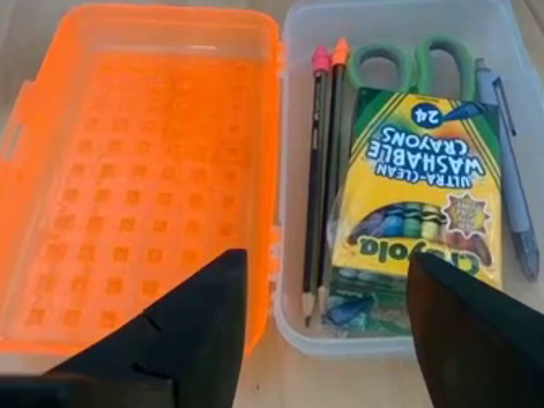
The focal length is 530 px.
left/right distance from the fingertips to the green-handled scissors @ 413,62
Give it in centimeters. Right: 7.0 centimeters.
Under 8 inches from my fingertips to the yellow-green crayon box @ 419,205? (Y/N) Y.
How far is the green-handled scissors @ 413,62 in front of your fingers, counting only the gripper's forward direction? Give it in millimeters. 234 millimeters.
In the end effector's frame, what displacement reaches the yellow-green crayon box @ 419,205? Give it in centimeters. Right: 5.1 centimeters, down: 3.2 centimeters, forward: 12.1 centimeters.
